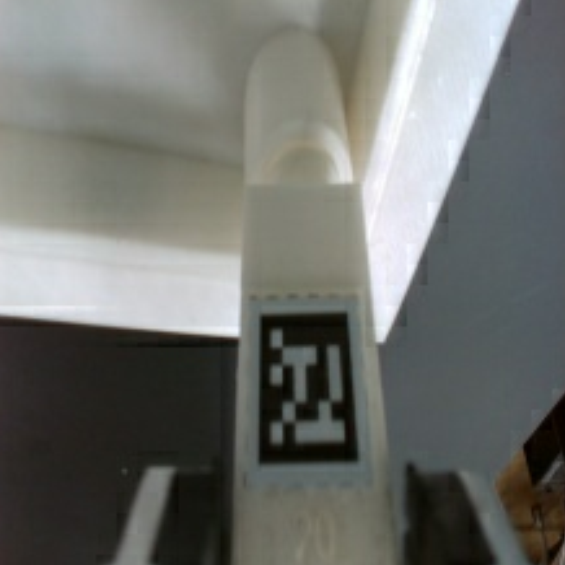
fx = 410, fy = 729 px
Of the surface at 462,190 and the surface at 519,281, the more distant from the viewpoint is the surface at 519,281.
Seen from the camera, the surface at 426,353 lies at a depth of 22.7 cm.
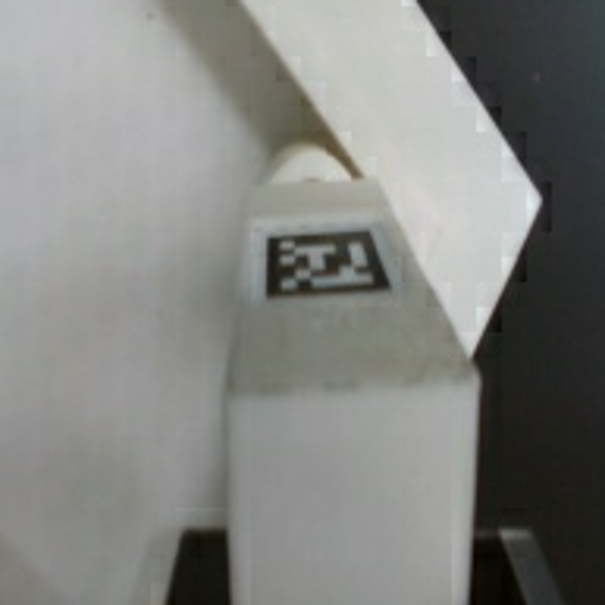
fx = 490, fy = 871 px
Of the surface at 57,311 and the surface at 446,111, the more distant from the viewpoint is the surface at 57,311.
Seen from the camera, the surface at 264,54 lies at a depth of 14.5 cm.
